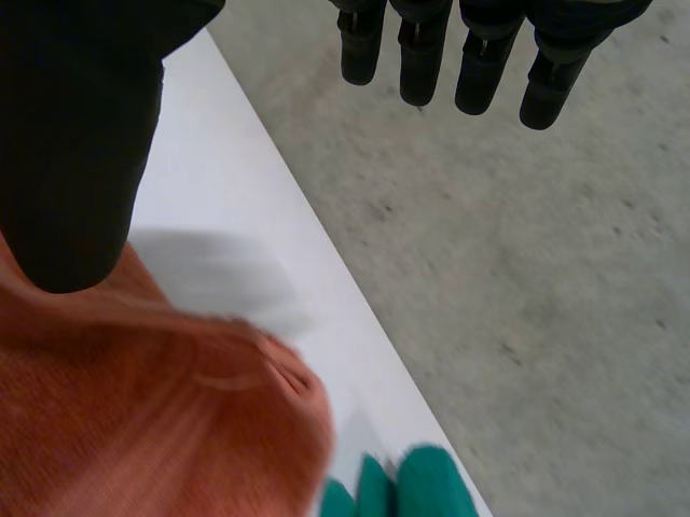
From the lens, the surface at (416, 133) is about four hundred eighty-four millimetres away.
In this image, the depth of the surface at (331, 35) is roughly five hundred eight millimetres.
In camera coordinates, the surface at (589, 75) has a depth of four hundred thirty-one millimetres.
The picture puts the surface at (453, 72) at a depth of four hundred seventy-four millimetres.
